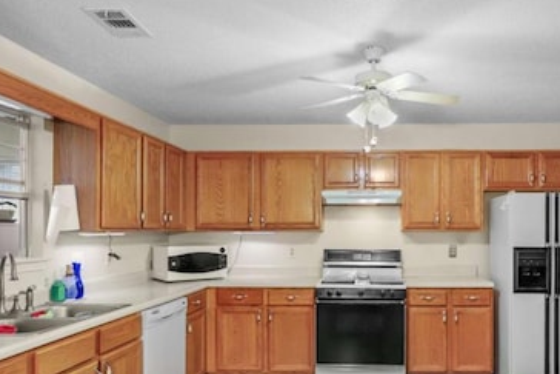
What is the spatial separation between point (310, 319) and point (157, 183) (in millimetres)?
1815

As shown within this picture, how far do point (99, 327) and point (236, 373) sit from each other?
1.88 metres

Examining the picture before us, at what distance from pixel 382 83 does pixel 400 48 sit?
35cm

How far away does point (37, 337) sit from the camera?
2.09 metres

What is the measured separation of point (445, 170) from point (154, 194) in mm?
2713

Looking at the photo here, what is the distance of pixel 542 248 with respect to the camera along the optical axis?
11.3 feet

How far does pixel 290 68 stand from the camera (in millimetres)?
3094

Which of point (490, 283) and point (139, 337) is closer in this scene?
point (139, 337)

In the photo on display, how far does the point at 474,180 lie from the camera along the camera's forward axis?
410 centimetres

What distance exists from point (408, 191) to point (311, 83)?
5.08 ft

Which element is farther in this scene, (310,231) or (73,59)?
(310,231)

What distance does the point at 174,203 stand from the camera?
4346 mm

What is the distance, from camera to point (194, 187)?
15.1 ft

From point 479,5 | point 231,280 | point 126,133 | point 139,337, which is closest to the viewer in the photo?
point 479,5

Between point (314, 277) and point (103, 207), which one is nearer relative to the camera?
point (103, 207)

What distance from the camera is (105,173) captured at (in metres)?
3.25

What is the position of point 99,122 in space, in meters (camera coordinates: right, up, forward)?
(-1.19, 0.42, 3.24)

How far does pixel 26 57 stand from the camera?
10.2 ft

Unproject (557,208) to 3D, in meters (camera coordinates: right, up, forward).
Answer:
(2.38, -0.18, 3.43)

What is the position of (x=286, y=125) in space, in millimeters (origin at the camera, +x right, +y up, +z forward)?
(103, 631, 4720)

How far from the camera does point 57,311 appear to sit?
2.89 metres

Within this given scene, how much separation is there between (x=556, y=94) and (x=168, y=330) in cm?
360

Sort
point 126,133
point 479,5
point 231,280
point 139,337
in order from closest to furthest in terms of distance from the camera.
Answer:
point 479,5, point 139,337, point 126,133, point 231,280
